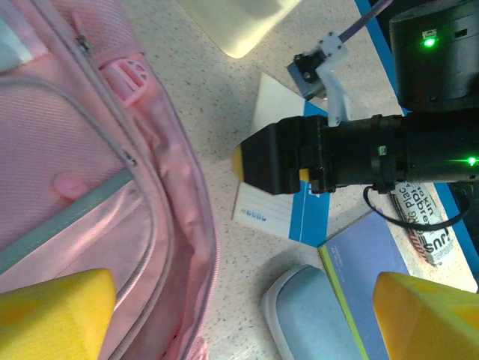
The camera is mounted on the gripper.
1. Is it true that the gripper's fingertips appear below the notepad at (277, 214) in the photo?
yes
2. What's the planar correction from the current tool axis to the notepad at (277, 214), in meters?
0.04 to the right, then 0.12 down
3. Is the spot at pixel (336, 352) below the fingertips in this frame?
yes
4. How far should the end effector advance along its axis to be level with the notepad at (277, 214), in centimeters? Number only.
22
